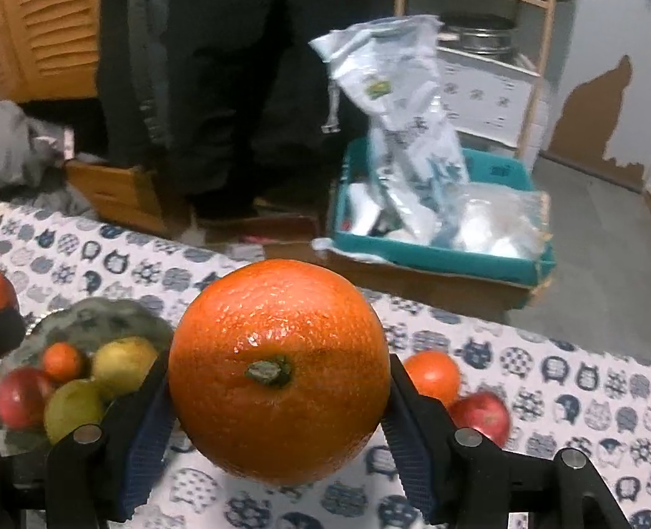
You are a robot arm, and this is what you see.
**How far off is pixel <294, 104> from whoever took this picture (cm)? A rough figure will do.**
61 cm.

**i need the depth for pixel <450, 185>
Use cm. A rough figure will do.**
59 cm.

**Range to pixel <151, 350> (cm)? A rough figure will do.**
34 cm.

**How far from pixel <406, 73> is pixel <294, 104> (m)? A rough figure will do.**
0.19 m.

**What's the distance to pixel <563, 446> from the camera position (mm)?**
330 mm.

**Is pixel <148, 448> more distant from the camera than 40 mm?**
Yes.

